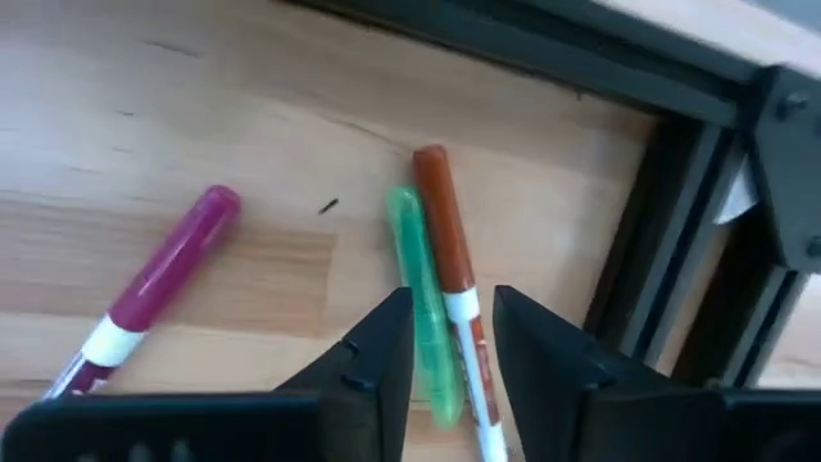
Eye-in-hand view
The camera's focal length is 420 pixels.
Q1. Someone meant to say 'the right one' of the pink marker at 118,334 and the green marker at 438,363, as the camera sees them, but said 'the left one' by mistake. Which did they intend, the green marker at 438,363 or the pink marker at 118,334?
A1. the green marker

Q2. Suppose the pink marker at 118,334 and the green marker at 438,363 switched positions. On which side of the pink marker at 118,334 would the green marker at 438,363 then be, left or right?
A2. left

